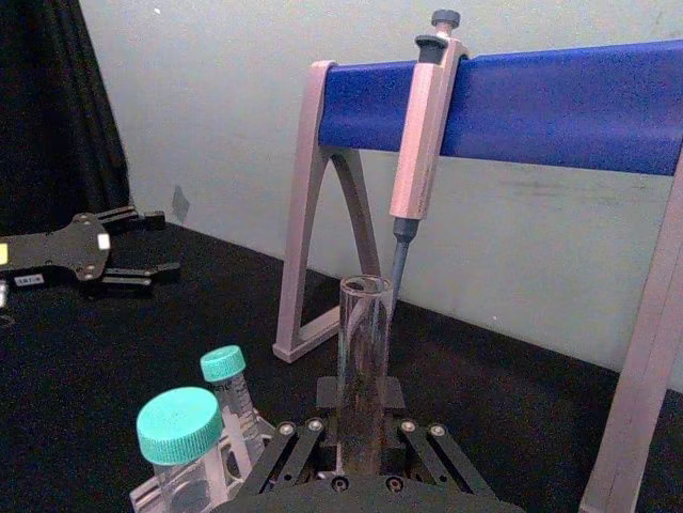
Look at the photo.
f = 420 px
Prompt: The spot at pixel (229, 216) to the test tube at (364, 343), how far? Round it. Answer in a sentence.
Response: The actual distance between the spot at pixel (229, 216) and the test tube at (364, 343) is close to 64 centimetres.

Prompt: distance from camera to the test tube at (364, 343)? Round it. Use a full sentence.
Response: The camera's distance to the test tube at (364, 343) comes out to 13 centimetres.

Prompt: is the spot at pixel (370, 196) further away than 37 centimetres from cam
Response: Yes

